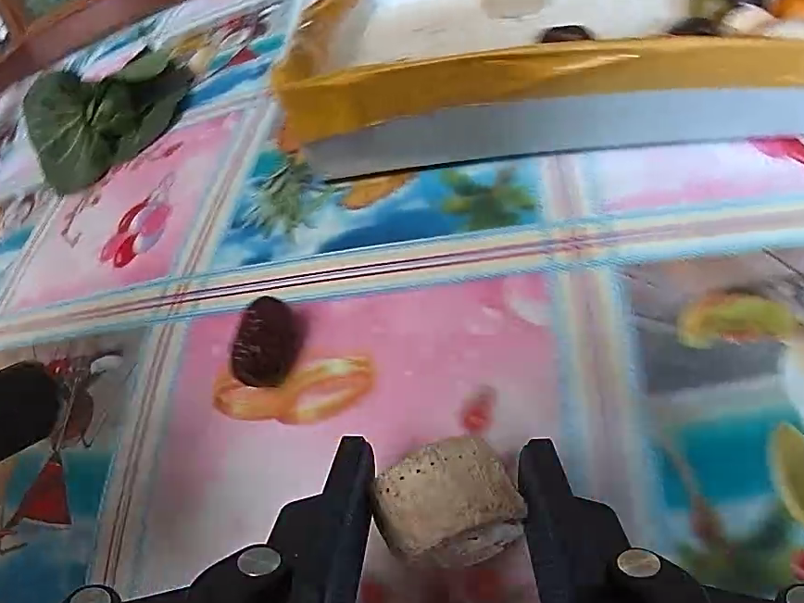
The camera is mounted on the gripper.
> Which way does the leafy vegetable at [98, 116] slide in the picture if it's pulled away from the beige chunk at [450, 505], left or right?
left
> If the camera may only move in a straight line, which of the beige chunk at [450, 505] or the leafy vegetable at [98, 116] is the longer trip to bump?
the leafy vegetable
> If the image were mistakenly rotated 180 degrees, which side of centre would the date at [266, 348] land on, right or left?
right
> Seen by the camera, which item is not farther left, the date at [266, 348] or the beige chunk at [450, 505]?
the beige chunk
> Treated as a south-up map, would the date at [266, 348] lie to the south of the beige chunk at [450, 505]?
yes
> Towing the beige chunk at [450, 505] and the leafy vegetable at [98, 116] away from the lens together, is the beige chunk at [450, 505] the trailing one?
yes
